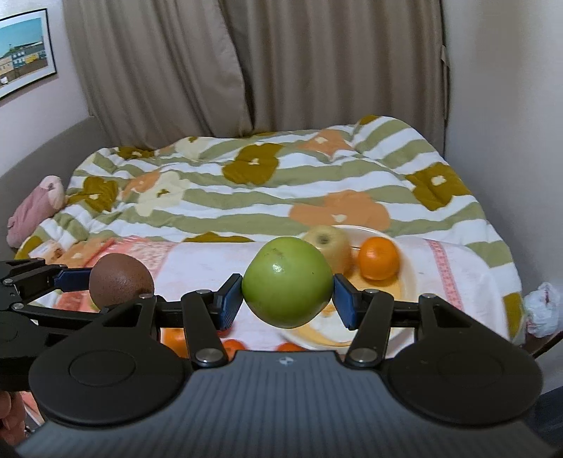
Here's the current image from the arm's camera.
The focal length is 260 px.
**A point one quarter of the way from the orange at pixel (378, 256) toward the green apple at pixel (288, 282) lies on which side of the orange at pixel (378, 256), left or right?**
Left

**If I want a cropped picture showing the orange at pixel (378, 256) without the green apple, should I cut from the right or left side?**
Left

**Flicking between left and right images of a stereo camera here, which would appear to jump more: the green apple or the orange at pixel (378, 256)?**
The green apple

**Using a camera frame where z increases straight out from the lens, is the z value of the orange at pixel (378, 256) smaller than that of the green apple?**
No

